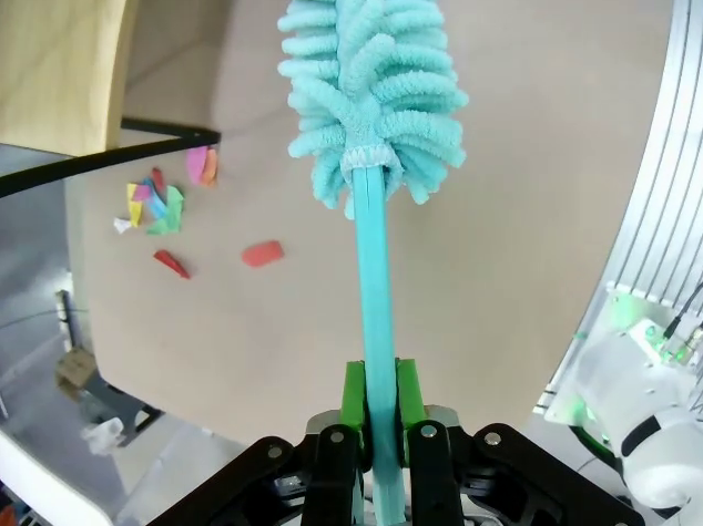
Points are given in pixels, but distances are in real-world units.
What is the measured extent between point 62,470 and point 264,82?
3.837 meters

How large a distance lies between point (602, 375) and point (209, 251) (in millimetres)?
524

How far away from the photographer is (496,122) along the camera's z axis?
31.8cm

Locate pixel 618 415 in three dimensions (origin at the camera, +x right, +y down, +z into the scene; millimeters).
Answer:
(326, 186, 391)

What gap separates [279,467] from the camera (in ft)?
0.310

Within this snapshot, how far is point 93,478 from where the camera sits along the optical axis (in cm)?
242.6

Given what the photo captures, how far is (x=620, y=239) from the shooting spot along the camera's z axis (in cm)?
45.4

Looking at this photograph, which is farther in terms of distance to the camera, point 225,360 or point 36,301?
point 36,301

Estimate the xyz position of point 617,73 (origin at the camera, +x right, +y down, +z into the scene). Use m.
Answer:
(0.236, -0.171, 0.275)

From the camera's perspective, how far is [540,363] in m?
0.387

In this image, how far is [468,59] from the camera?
0.997 feet

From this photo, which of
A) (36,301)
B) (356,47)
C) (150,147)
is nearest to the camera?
(356,47)

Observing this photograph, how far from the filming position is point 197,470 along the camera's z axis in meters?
1.992

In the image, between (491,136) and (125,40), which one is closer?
(125,40)

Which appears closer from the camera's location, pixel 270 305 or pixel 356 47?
pixel 356 47

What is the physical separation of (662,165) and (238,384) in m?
0.625

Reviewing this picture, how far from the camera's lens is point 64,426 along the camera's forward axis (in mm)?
2213

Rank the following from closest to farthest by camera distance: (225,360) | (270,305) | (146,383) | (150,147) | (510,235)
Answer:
(150,147) < (510,235) < (270,305) < (225,360) < (146,383)

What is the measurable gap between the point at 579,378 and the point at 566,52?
0.445m

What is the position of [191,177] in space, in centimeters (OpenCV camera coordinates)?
(-16.5, -8.8, 38.8)

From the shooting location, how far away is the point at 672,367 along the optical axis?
399mm

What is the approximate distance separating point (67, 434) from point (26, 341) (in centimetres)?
81.2

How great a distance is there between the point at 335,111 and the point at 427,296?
295 mm
